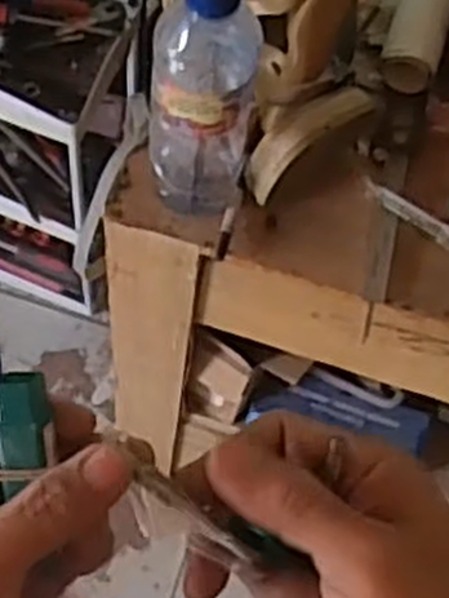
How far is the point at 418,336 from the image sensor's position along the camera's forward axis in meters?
0.775

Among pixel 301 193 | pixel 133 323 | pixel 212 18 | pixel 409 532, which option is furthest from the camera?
pixel 133 323

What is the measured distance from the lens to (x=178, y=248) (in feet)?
2.425

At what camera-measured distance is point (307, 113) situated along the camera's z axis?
0.696 metres

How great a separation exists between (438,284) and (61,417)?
41.9 cm

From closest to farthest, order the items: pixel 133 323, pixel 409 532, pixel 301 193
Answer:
pixel 409 532 → pixel 301 193 → pixel 133 323

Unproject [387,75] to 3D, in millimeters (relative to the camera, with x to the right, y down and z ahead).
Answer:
(125, -171, 772)

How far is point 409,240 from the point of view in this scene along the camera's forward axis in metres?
0.742

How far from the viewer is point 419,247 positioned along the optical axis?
741mm

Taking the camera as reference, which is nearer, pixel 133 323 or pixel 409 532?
pixel 409 532

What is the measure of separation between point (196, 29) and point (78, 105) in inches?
19.66

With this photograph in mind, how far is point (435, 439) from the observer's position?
1.162 metres

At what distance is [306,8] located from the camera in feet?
2.249

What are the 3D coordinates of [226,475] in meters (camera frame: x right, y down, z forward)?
(0.000, 0.060, 0.348)

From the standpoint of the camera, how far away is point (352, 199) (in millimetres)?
752

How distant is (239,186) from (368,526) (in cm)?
43.1

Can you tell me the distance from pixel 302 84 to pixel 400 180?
4.39 inches

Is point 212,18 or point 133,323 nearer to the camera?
point 212,18

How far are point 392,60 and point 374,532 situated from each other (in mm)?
505

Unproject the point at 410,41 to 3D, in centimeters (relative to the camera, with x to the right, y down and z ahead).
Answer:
(13.7, -19.0, 74.6)

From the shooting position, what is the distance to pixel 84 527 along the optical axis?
35.1cm

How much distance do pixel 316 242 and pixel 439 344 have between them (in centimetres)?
12.7
